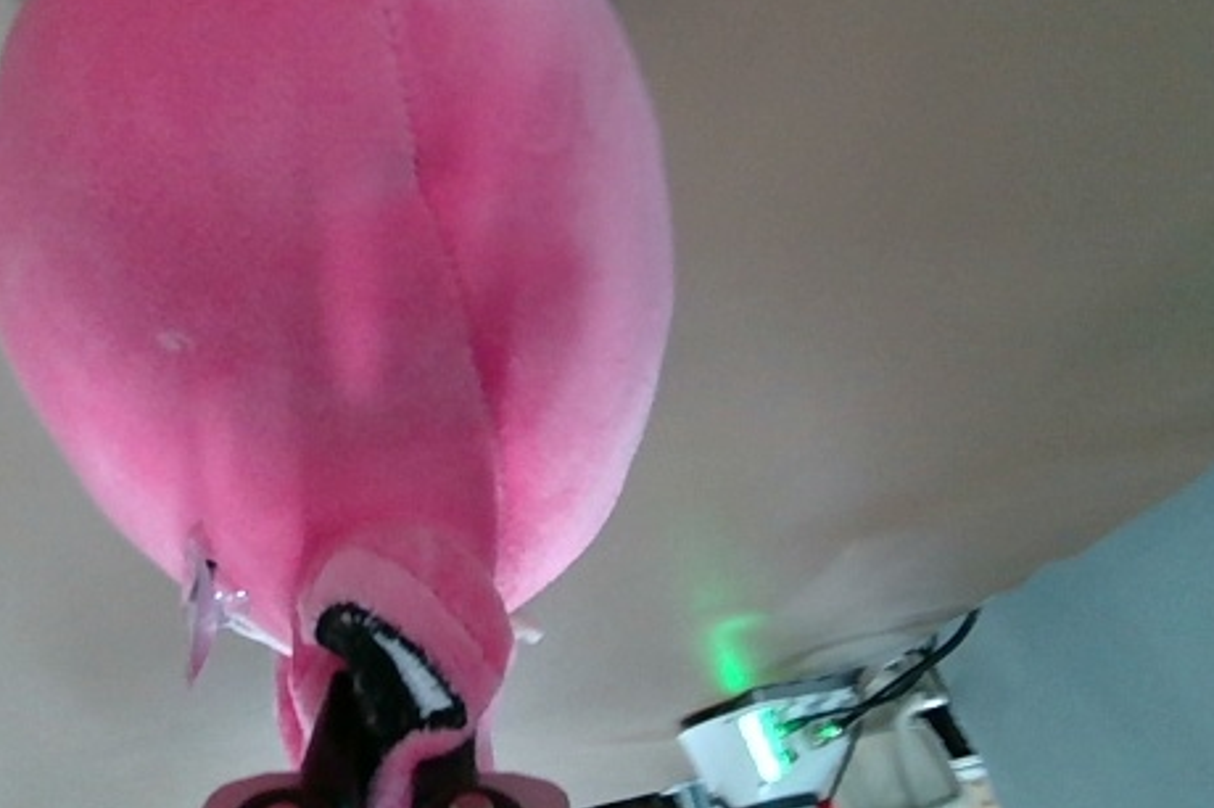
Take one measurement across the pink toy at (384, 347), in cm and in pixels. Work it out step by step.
Physical size ≈ 10.2 cm
Opposite edges: (111, 518), (662, 174)
Size in pixels = √((662 − 111)² + (518 − 174)²) = 650 px
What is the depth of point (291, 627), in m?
0.135
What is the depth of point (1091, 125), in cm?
38.8
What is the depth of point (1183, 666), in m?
1.137
